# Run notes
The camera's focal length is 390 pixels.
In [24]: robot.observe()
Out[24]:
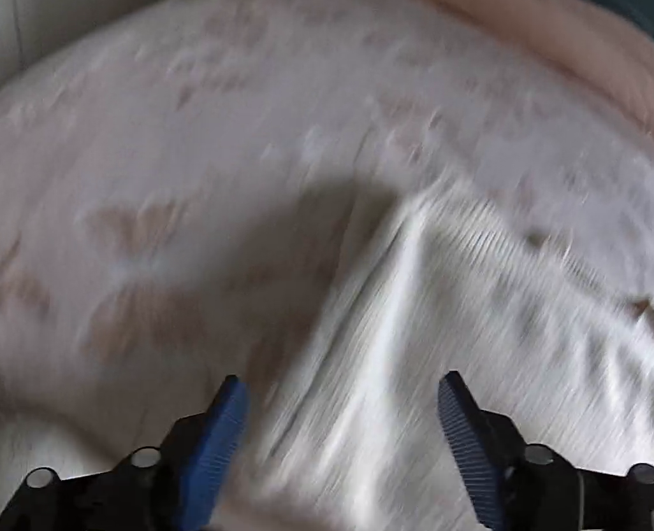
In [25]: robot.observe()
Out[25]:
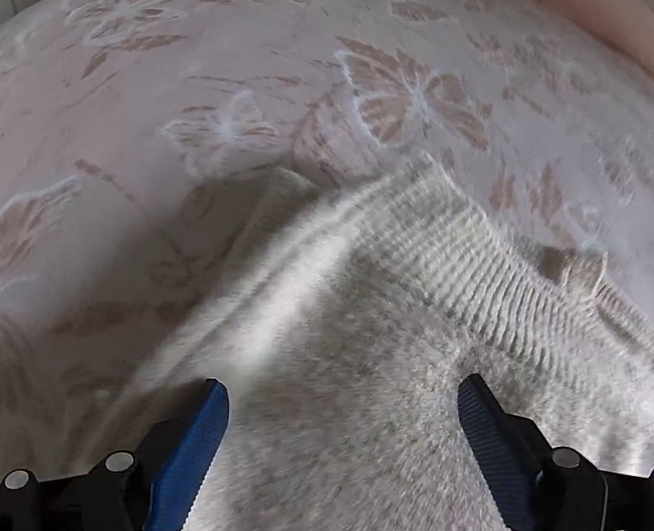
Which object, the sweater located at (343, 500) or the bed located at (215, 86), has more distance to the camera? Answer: the bed
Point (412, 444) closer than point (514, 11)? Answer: yes
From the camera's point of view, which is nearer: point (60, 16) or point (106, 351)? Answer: point (106, 351)
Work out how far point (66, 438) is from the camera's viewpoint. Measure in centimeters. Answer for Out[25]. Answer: approximately 12 cm
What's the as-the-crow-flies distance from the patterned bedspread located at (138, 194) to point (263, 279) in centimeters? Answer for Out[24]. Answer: approximately 10 cm
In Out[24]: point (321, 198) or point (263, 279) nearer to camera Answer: point (263, 279)
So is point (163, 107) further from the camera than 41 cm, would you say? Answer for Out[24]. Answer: no
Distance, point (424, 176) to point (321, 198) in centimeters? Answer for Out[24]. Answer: approximately 11 cm
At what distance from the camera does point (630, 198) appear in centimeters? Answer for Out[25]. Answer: approximately 30 cm
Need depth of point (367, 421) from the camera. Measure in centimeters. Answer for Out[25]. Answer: approximately 12 cm
